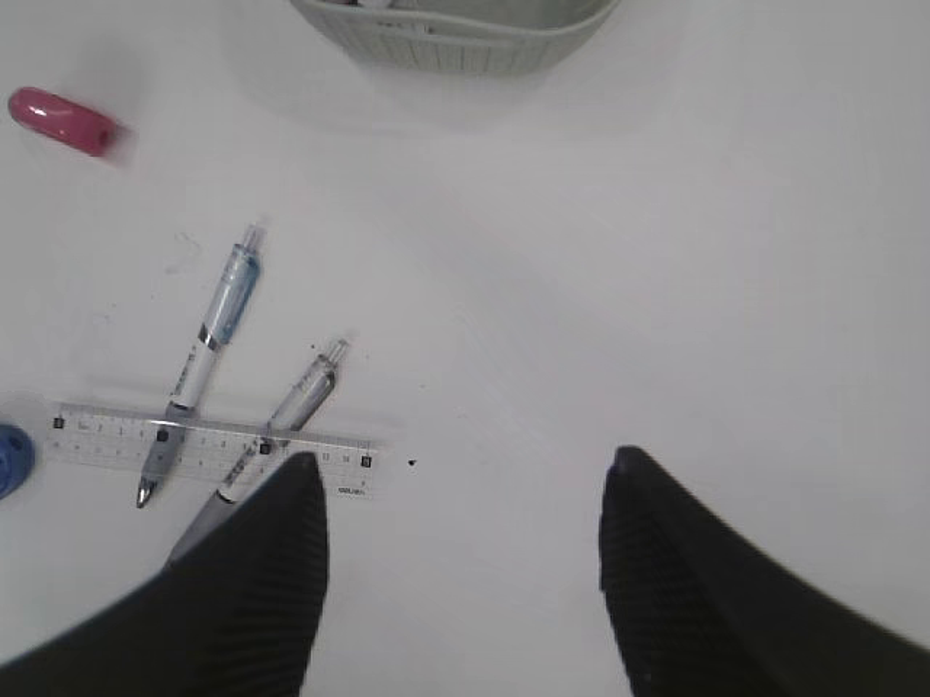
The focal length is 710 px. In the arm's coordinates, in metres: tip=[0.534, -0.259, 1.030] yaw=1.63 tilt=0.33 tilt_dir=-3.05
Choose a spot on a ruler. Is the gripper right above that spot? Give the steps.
Ruler: pixel (92, 436)
Going straight down, the gripper lands at: (457, 327)
Gap right in the image ≈ -0.179 m
Gap up in the image ≈ -0.051 m
Image right, in the arm's axes = (cos(yaw), sin(yaw)) = (cos(1.63), sin(1.63)) = (-0.059, 0.998)
Image up, in the arm's axes = (-sin(yaw), cos(yaw)) = (-0.998, -0.059)
Move = gap right × image right + gap up × image up = -0.179 × (-0.059, 0.998) + (-0.051) × (-0.998, -0.059) = (0.061, -0.176) m
New position = tip + move = (0.534, -0.259) + (0.061, -0.176) = (0.595, -0.435) m
Length of the move = √(0.061² + (-0.176)²) = 0.186 m
Lined up (within 0.02 m)? 0.186 ≥ 0.02, so no
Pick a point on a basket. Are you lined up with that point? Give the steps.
Basket: pixel (475, 37)
Going straight down, the gripper lands at: (457, 327)
Gap right in the image ≈ 0.007 m
Gap up in the image ≈ 0.121 m
Image right, in the arm's axes = (cos(yaw), sin(yaw)) = (cos(1.63), sin(1.63)) = (-0.059, 0.998)
Image up, in the arm's axes = (-sin(yaw), cos(yaw)) = (-0.998, -0.059)
Move = gap right × image right + gap up × image up = 0.007 × (-0.059, 0.998) + 0.121 × (-0.998, -0.059) = (-0.121, 0.000) m
New position = tip + move = (0.534, -0.259) + (-0.121, 0.000) = (0.413, -0.259) m
Length of the move = √((-0.121)² + 0.000²) = 0.121 m
Lined up (within 0.02 m)? 0.121 ≥ 0.02, so no
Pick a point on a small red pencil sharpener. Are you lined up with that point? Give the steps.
Small red pencil sharpener: pixel (37, 109)
Going straight down, the gripper lands at: (457, 327)
Gap right in the image ≈ -0.188 m
Gap up in the image ≈ 0.102 m
Image right, in the arm's axes = (cos(yaw), sin(yaw)) = (cos(1.63), sin(1.63)) = (-0.059, 0.998)
Image up, in the arm's axes = (-sin(yaw), cos(yaw)) = (-0.998, -0.059)
Move = gap right × image right + gap up × image up = -0.188 × (-0.059, 0.998) + 0.102 × (-0.998, -0.059) = (-0.091, -0.194) m
New position = tip + move = (0.534, -0.259) + (-0.091, -0.194) = (0.443, -0.453) m
Length of the move = √((-0.091)² + (-0.194)²) = 0.214 m
Lined up (within 0.02 m)? 0.214 ≥ 0.02, so no
